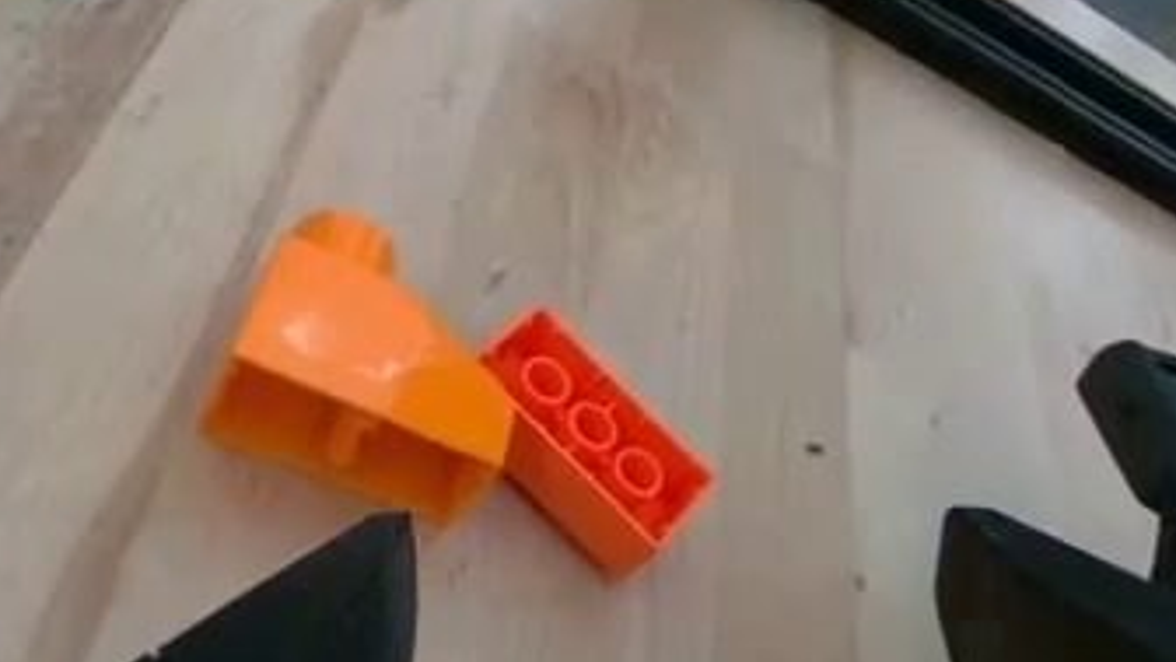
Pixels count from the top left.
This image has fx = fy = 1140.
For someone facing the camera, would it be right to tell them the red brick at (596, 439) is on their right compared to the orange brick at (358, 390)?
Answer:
no
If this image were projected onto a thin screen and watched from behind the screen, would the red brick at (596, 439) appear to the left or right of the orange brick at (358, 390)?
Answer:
left
